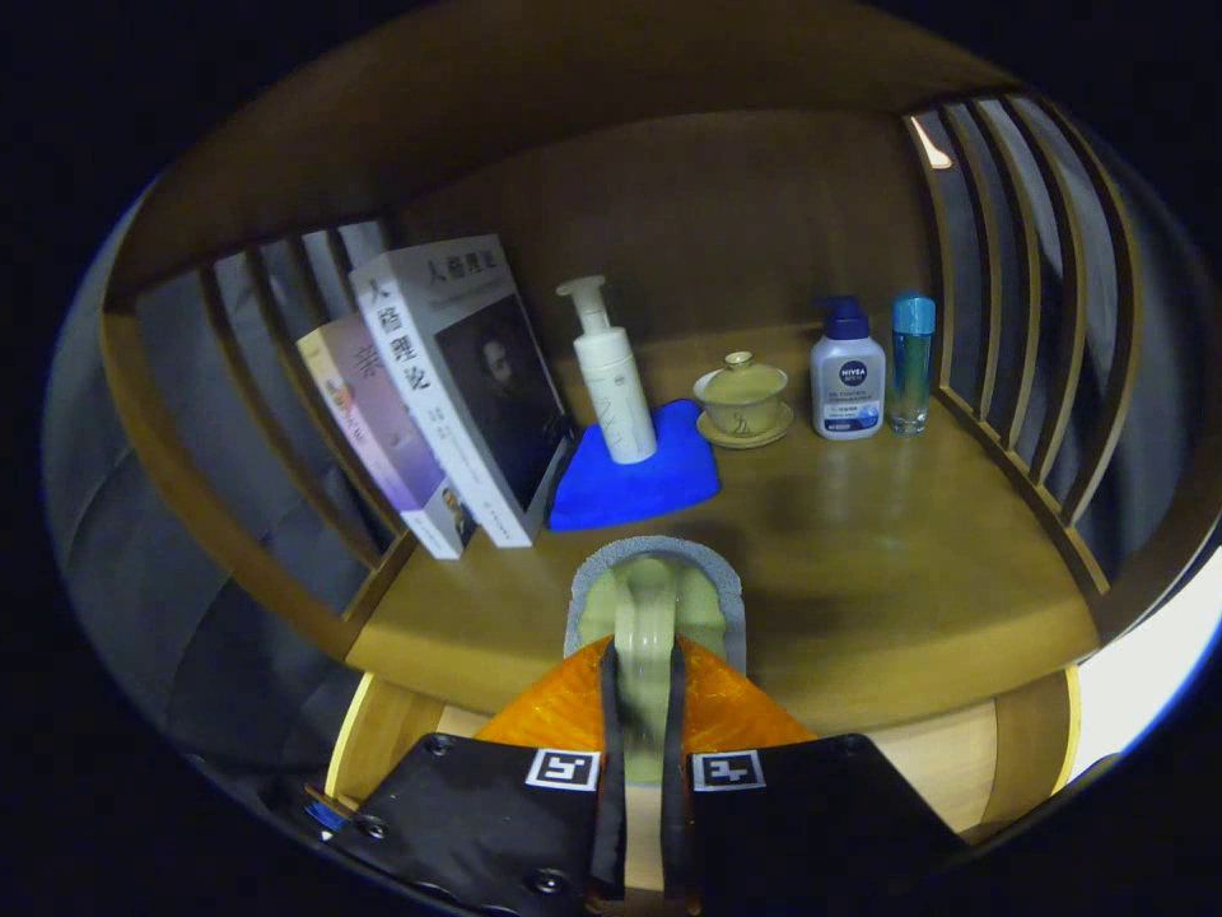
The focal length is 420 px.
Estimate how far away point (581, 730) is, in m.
0.078
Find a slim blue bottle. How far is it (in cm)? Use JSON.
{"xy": [913, 307], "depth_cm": 24.4}
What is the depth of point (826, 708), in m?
0.163
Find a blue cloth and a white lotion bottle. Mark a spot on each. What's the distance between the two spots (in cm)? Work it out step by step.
Blue cloth: pixel (612, 494), depth ≈ 31.8 cm
White lotion bottle: pixel (607, 364), depth ≈ 30.3 cm
Offset across the image ≈ 11.2 cm
Depth offset = 31.8 − 30.3 = 1.5 cm
Total distance = √(offset across the image² + depth offset²) = √(11.2² + 1.5²) = 11.3 cm
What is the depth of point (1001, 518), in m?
0.217
